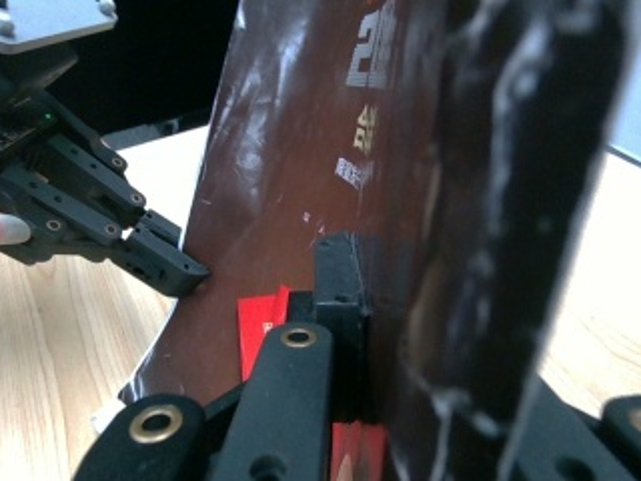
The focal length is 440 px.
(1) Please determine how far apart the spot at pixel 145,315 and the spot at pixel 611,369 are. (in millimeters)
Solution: 281 millimeters
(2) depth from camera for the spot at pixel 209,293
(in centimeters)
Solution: The camera is 20.7 centimeters from the spot at pixel 209,293.
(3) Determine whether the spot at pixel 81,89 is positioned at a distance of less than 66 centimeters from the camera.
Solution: No
